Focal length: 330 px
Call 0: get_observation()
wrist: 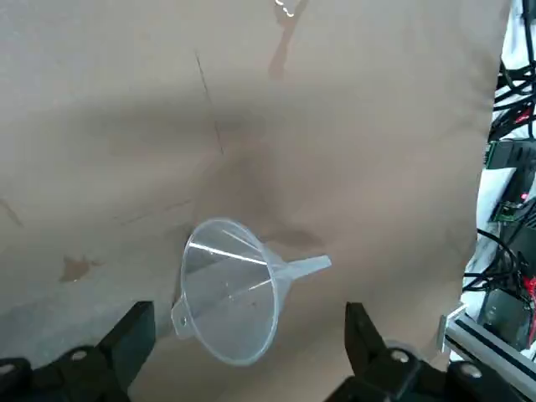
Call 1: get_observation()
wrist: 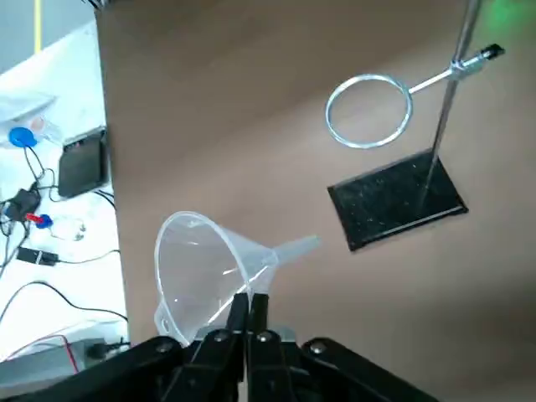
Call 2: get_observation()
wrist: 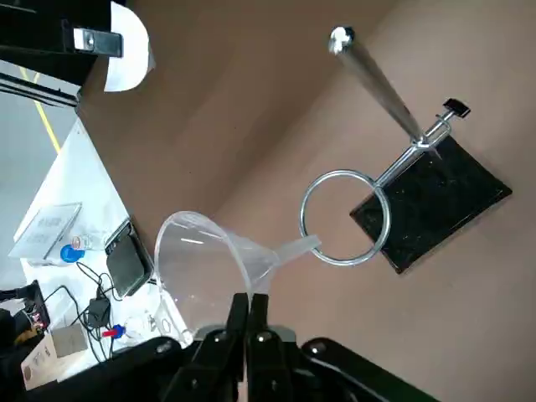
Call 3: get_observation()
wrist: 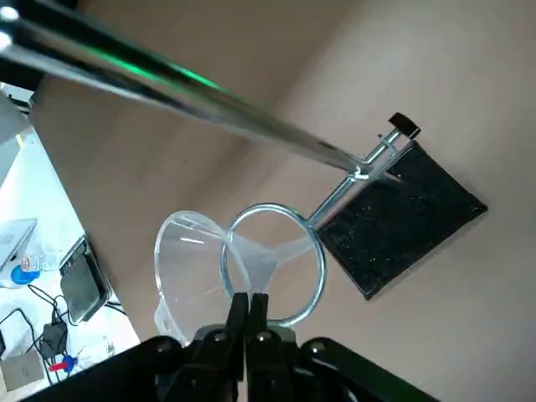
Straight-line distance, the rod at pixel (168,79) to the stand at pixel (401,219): 0.45 m.
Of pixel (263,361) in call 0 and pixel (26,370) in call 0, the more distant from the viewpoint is pixel (263,361) in call 0.
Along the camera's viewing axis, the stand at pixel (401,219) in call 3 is 0.46 m out.
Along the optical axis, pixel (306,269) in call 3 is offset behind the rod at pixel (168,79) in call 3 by 0.49 m.
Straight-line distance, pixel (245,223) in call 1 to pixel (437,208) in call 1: 0.36 m.
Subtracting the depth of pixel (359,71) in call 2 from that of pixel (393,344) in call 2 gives 0.43 m.
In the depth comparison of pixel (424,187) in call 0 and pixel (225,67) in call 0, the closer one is pixel (225,67) in call 0.
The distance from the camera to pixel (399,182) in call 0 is 0.30 m.
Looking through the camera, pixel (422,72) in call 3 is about 0.46 m away.
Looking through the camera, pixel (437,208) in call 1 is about 0.55 m away.
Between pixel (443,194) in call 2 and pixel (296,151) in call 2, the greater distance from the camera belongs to pixel (296,151) in call 2.
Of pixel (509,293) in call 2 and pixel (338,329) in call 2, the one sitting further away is pixel (338,329) in call 2.
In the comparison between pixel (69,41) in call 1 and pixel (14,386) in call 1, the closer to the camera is pixel (14,386) in call 1.
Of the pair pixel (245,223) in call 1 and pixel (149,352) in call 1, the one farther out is pixel (245,223) in call 1.
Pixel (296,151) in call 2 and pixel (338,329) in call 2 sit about 0.36 m from each other.
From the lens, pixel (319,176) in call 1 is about 0.66 m away.
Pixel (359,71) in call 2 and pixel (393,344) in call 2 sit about 0.55 m from each other.
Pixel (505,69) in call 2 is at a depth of 0.48 m.
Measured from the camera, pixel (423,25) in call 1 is 0.68 m away.
